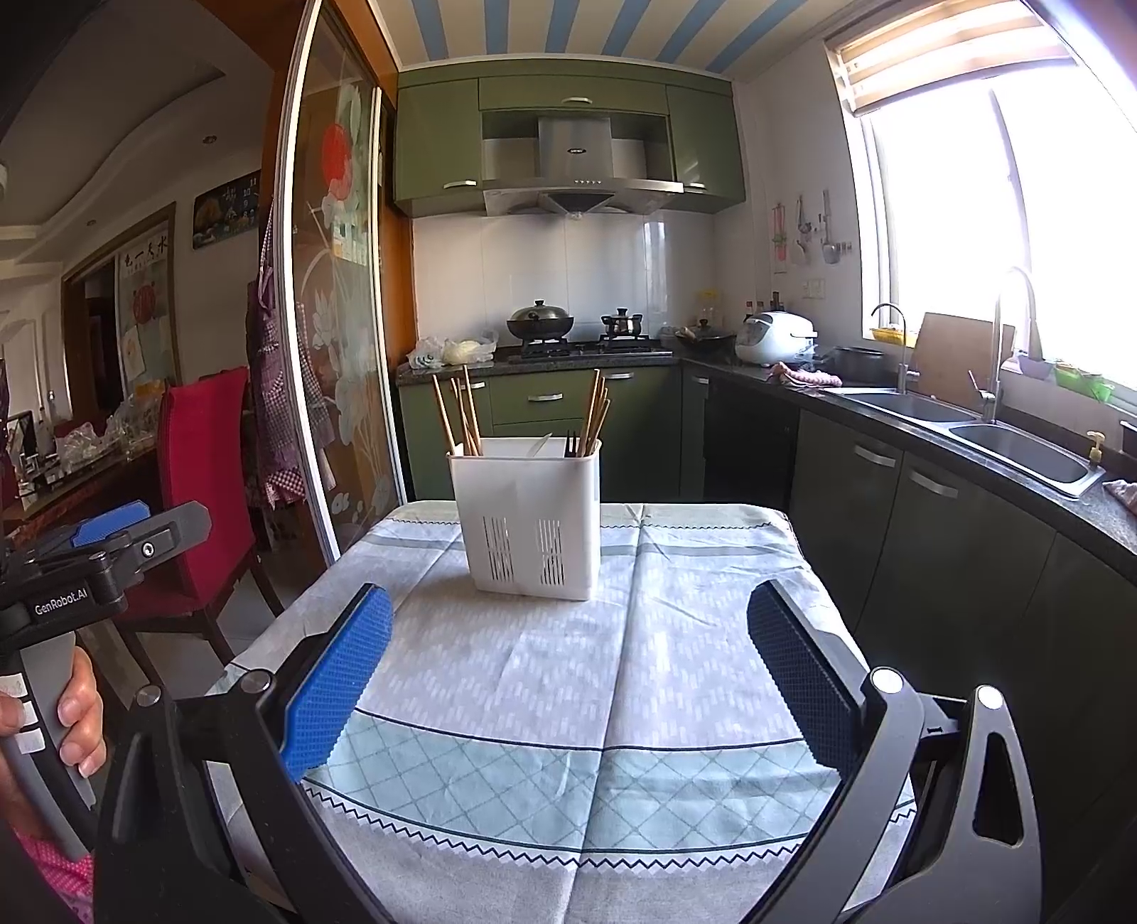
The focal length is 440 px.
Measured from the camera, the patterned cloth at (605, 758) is 255 mm away.
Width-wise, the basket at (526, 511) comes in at 139 mm.
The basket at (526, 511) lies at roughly 409 mm from the camera.
